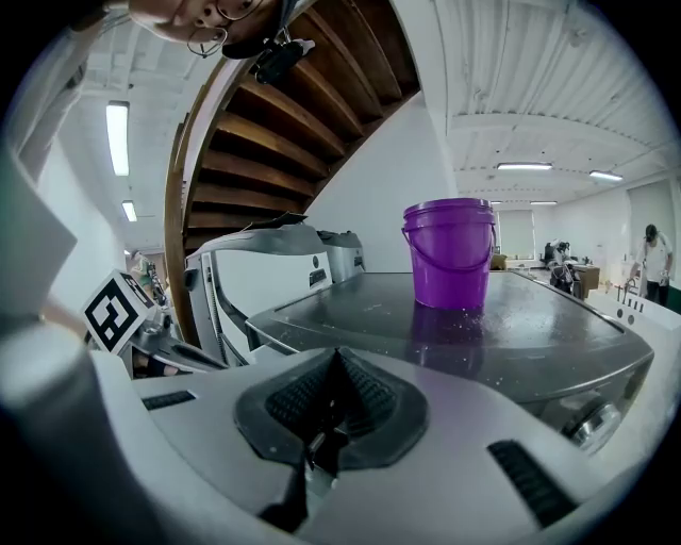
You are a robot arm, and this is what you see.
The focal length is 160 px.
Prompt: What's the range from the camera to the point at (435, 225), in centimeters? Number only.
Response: 21.6

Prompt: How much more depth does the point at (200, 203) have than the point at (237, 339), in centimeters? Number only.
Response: 48.0

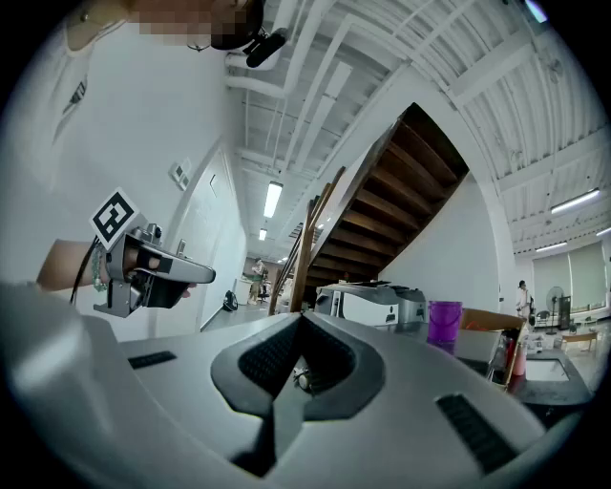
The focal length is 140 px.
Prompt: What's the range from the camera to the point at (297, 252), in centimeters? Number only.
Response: 255.1

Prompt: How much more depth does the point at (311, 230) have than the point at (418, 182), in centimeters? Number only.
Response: 86.4

